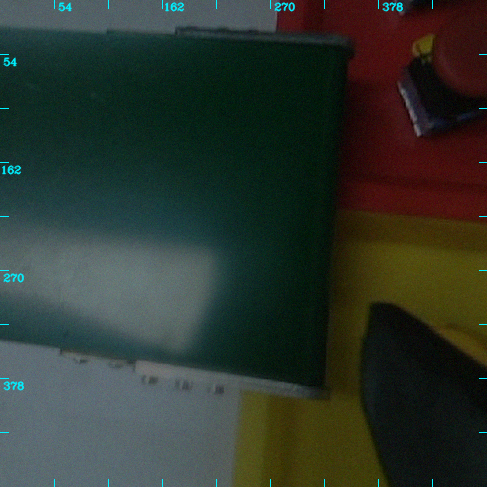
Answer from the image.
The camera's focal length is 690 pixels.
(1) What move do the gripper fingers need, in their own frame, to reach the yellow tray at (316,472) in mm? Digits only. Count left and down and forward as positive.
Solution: -79, +181, +166
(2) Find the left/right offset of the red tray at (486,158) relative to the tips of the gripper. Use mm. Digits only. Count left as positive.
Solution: -167
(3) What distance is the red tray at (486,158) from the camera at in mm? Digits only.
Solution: 348
